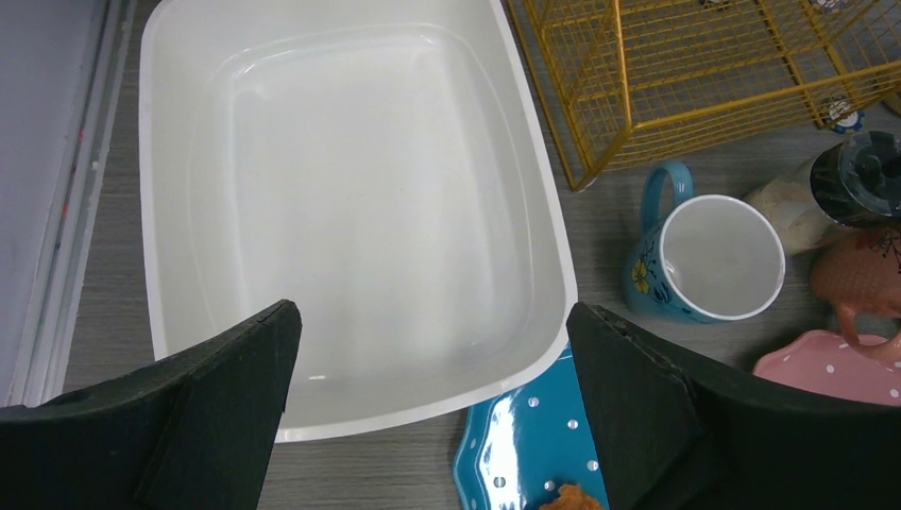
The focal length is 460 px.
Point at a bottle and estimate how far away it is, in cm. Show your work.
Location: (833, 197)
Opposite edges: (814, 157), (855, 228)
Apparent span = sqrt((855 - 814)^2 + (228 - 157)^2) = 82 px
Real span: about 5.6 cm
Distance from the camera = focal length * real span / apparent span = 460 * 5.6 / 82 = 31.4 cm
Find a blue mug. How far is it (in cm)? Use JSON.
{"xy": [704, 262], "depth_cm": 35.0}
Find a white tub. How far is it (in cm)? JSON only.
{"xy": [349, 193], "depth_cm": 39.7}
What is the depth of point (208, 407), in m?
0.09
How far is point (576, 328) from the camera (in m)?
0.14
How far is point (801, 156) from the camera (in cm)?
42.3
